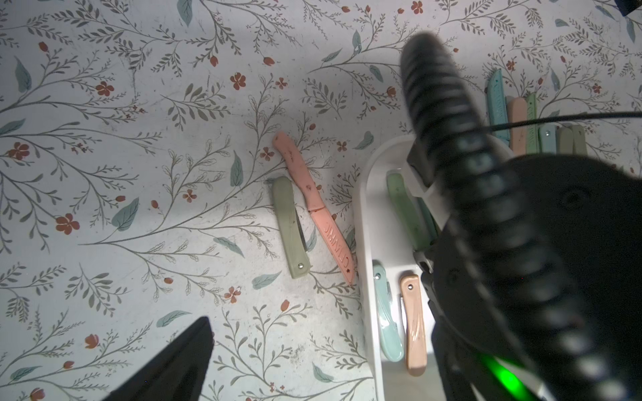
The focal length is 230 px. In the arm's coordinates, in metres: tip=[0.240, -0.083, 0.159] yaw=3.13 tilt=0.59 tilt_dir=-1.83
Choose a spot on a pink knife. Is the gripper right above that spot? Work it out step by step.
Pink knife: pixel (284, 144)
Going straight down, the gripper lands at: (299, 265)
Offset right in the picture ~ -0.016 m
Offset up in the picture ~ 0.119 m
Picture right, in the arm's axes = (cos(yaw), sin(yaw)) = (cos(3.13), sin(3.13)) = (-1.000, 0.012)
Picture up, in the arm's axes = (-sin(yaw), cos(yaw)) = (-0.012, -1.000)
Move = offset right * picture right + offset up * picture up = -0.016 * (-1.000, 0.012) + 0.119 * (-0.012, -1.000) = (0.015, -0.119) m
Target = tip + move = (0.240, -0.083) + (0.015, -0.119) = (0.255, -0.202) m
Distance to move = sqrt(0.015**2 + (-0.119)**2) = 0.120 m
Lined up (within 0.02 m)? 0.120 >= 0.02, so no
